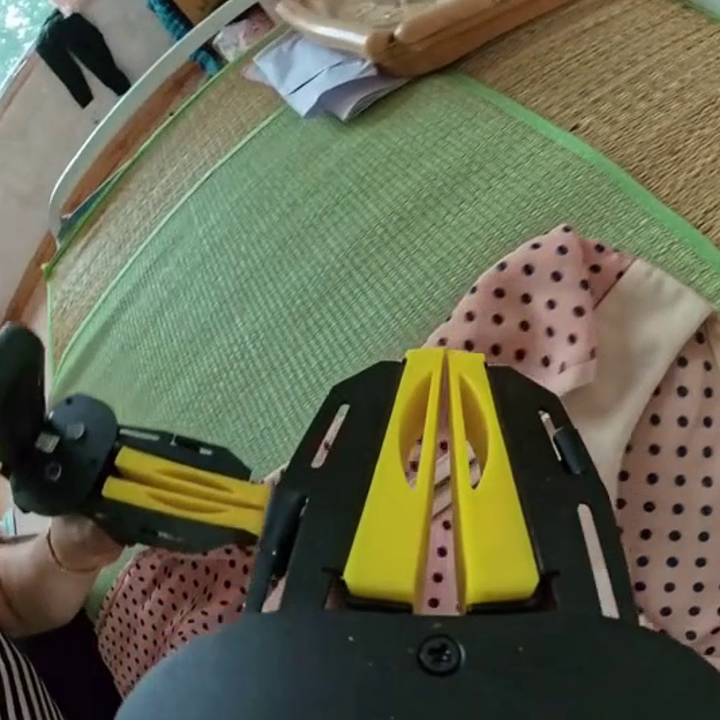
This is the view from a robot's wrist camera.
Query: From where the camera stands, is the spot at (455,188) or the spot at (569,196) closer?
(A) the spot at (455,188)
(B) the spot at (569,196)
Result: (B)
Query: How far does the camera sit from the spot at (445,217)?
(A) 254 millimetres
(B) 404 millimetres
Result: (A)
Query: How far is the spot at (477,530) from the spot at (455,188)?
(A) 254 millimetres
(B) 145 millimetres
Result: (A)
Query: For the spot at (647,451) and the spot at (697,154), which is farther from the camera?
(A) the spot at (647,451)
(B) the spot at (697,154)
Result: (B)
